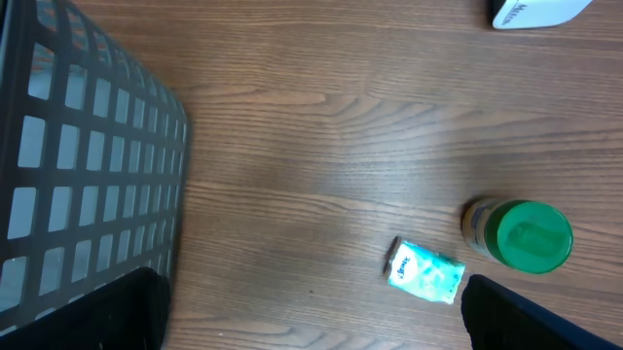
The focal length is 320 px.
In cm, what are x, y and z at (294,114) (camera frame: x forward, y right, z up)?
(38.9, -2.3, 7.6)

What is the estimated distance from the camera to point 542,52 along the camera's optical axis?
0.368 meters

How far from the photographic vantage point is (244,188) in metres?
0.390

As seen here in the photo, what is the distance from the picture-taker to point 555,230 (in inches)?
11.08

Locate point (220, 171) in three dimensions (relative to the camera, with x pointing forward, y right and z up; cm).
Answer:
(39.4, -11.6, 0.6)

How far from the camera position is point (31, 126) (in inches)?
6.30

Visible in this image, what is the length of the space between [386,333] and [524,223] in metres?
0.198

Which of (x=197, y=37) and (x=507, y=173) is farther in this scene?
(x=197, y=37)

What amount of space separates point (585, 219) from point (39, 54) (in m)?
0.505

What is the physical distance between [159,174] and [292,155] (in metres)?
0.152

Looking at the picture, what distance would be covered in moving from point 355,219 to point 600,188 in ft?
0.921

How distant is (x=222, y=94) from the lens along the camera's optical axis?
15.62 inches

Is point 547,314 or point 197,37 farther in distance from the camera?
point 197,37

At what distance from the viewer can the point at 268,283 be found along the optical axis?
1.262ft

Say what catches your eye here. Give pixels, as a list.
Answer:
- dark mesh basket (79, 146)

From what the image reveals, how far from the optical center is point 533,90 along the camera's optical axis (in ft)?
1.204

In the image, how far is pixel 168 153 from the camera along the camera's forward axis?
0.317m

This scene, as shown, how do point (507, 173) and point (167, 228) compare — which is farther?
point (507, 173)
